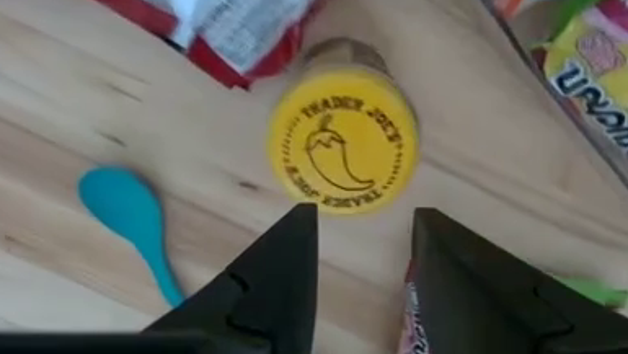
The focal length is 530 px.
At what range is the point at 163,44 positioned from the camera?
0.875 ft

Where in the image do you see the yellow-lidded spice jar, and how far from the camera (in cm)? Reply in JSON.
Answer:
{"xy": [344, 147], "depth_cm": 16.5}

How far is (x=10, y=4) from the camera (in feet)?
0.86

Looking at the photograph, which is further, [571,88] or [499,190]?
[499,190]

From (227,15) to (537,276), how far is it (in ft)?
0.55

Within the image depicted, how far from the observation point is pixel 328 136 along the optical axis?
0.16 m

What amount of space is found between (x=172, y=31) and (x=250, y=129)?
0.08 meters

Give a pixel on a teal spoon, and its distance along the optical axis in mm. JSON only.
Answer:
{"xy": [136, 221], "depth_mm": 295}

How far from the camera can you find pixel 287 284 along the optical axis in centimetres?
7.1

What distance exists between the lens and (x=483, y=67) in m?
0.26

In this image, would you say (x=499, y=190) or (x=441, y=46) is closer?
(x=441, y=46)

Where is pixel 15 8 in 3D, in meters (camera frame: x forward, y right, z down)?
(0.264, -0.152, -0.086)

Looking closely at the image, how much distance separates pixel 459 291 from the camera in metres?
0.08

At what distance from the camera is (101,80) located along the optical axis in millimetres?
275

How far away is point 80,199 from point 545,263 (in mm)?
257

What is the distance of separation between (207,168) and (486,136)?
0.490 feet

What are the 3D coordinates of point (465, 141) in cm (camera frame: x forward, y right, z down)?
(27.7, 8.0, -1.9)

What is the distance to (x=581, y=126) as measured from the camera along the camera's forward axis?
270 millimetres
